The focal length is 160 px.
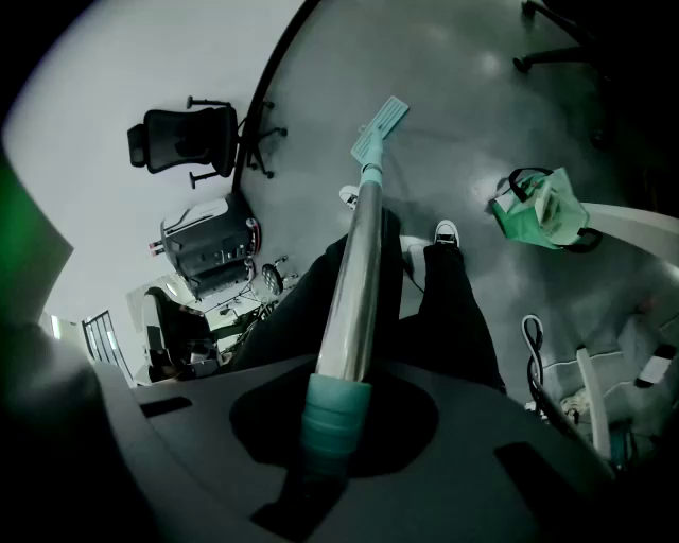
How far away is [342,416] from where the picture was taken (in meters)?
0.062

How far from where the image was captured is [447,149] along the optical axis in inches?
17.81

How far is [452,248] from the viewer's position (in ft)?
1.774

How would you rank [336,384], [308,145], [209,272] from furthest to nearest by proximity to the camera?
[209,272], [308,145], [336,384]

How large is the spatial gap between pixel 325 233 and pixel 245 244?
1.152 meters

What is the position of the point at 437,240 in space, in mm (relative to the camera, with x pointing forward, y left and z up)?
(584, -394, 130)

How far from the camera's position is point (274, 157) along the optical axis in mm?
1088

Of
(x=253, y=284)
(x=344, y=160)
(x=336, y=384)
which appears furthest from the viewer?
(x=253, y=284)

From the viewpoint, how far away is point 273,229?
147.8 cm

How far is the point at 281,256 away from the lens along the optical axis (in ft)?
5.105

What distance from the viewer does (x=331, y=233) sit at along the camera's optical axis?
100.4 cm

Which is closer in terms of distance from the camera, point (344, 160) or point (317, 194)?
point (344, 160)

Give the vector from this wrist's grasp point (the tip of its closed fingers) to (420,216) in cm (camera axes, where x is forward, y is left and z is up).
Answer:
(52.4, -35.5, 29.3)

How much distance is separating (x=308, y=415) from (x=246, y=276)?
2727 millimetres

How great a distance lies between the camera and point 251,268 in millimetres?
2256

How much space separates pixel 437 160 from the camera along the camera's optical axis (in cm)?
49.5

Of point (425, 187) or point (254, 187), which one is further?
point (254, 187)

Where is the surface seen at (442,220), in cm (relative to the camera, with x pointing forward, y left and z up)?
(57.4, -42.0, 21.4)

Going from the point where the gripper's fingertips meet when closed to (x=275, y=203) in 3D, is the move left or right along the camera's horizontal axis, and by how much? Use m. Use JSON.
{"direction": "left", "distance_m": 0.567}

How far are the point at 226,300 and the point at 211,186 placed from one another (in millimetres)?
1769

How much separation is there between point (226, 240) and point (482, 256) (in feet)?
6.573

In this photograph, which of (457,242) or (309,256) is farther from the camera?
(309,256)

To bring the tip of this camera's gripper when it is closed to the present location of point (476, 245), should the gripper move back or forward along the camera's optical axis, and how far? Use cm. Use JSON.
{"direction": "forward", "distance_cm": 41.3}

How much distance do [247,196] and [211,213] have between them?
1.478 ft

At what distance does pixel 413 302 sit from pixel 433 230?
0.392 m

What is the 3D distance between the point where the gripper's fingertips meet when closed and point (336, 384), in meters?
0.036

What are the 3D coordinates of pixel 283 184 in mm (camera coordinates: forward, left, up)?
(1130, 444, 696)
